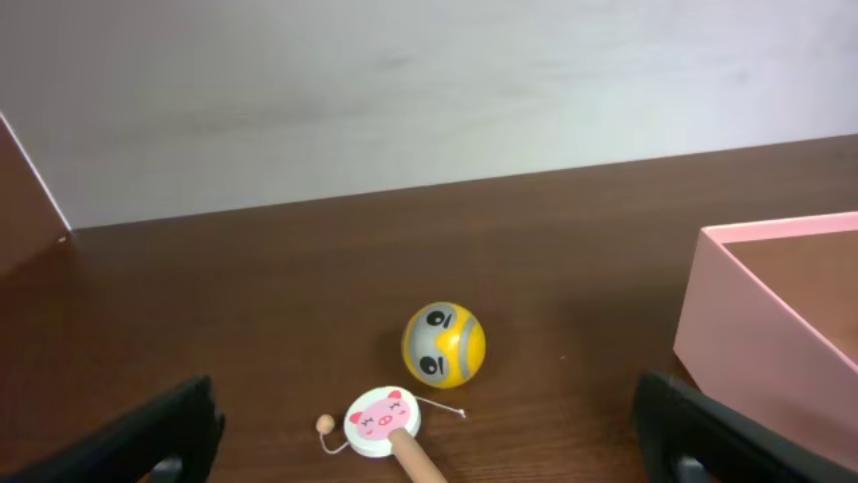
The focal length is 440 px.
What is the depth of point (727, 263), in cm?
24.4
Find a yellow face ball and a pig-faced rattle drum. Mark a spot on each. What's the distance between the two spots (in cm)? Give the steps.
Yellow face ball: pixel (445, 336), depth ≈ 28.1 cm
Pig-faced rattle drum: pixel (382, 416), depth ≈ 28.4 cm
Gap in the image plane ≈ 6.7 cm
Depth gap = 28.4 − 28.1 = 0.3 cm
Straight-line distance = √(gap in the image plane² + depth gap²) = √(6.7² + 0.3²) = 6.7 cm
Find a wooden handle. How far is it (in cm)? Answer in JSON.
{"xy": [412, 462], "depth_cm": 25.2}
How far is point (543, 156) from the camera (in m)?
0.62
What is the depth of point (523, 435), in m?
0.27
